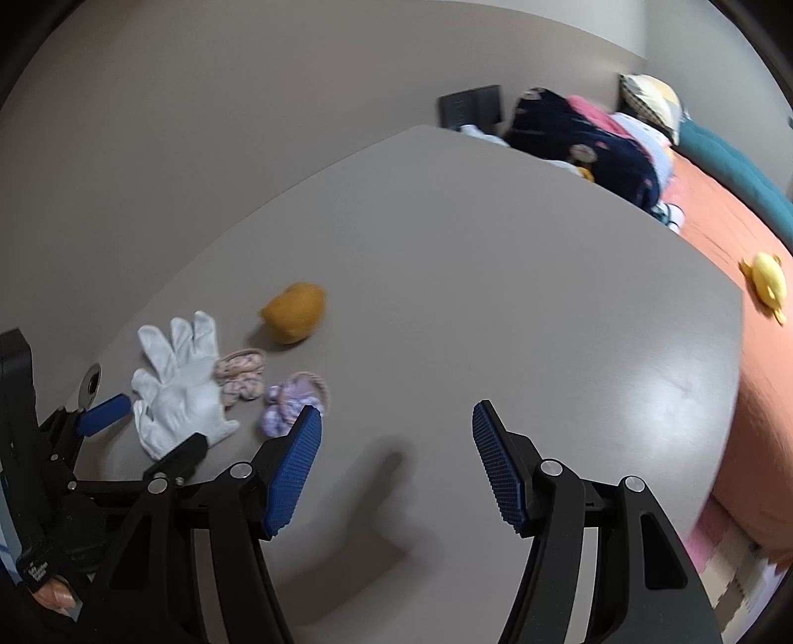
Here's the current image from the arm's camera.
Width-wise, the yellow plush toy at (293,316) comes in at 0.045m.
